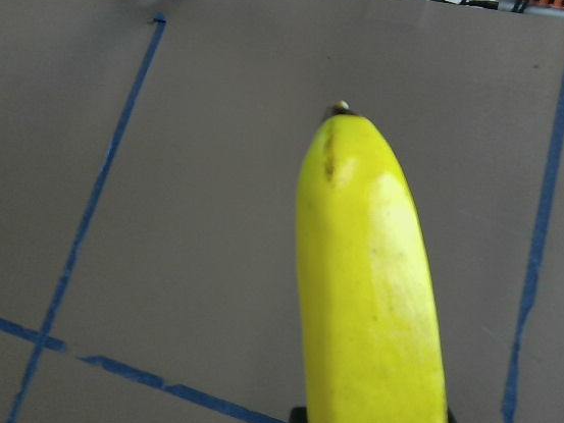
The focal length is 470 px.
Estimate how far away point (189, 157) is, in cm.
44.9
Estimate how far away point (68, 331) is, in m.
0.421
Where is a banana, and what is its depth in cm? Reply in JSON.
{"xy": [372, 359], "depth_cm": 10.3}
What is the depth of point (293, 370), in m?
0.382
